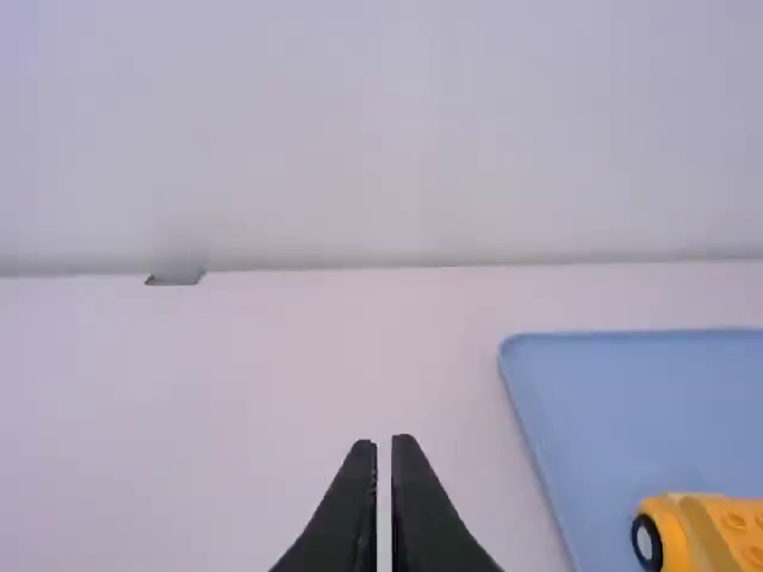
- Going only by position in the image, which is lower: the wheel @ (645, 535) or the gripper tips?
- the wheel @ (645, 535)
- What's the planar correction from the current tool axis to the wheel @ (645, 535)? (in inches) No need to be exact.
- 6 in right / 7 in down
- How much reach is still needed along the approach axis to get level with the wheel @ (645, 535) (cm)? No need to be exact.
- approx. 11 cm
